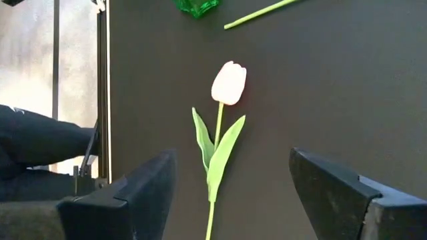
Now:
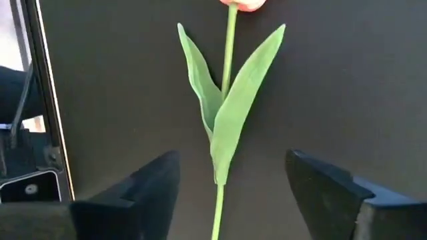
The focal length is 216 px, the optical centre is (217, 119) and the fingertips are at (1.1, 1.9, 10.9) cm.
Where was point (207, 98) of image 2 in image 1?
[206, 148]
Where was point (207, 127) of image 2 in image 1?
[205, 165]
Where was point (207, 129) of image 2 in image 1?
[205, 166]
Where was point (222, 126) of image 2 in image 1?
[214, 165]
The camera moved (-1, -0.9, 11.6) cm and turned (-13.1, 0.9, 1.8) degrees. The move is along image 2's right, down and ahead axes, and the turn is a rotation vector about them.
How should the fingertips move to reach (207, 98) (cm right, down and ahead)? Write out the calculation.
Match in image 1: (206, 148)
Lens distortion: small
With the camera's turn undone = (206, 148) rotated by (13.1, -0.9, -1.8) degrees = (203, 99)
Parallax in x = 203 - 207 = -4 px, too small to triangulate
Estimated depth ≈ 14.1 cm
Right of the camera = (x - centre x) × depth / focal length = (207 - 217) × 14.1 / 216 = -0.7 cm
Down from the camera = (y - centre y) × depth / focal length = (98 - 119) × 14.1 / 216 = -1.4 cm
Offset = (right, down, depth) - fingertips = (-0.7, -1.4, 14.1) - (1.1, 1.9, 10.9) = (-1.8, -3.3, 3.2) cm
If I closed now, would that point be between the fingertips? no
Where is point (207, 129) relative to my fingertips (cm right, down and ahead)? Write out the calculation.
Match in image 1: (205, 166)
Lens distortion: small, but the point shifts too little to triangulate reliably
Estimated depth ≈ 14.4 cm
Right of the camera = (x - centre x) × depth / focal length = (207 - 217) × 14.4 / 216 = -0.7 cm
Down from the camera = (y - centre y) × depth / focal length = (129 - 119) × 14.4 / 216 = 0.7 cm
Offset = (right, down, depth) - fingertips = (-0.7, 0.7, 14.4) - (1.1, 1.9, 10.9) = (-1.8, -1.2, 3.5) cm
If I closed now, would that point be between the fingertips? no
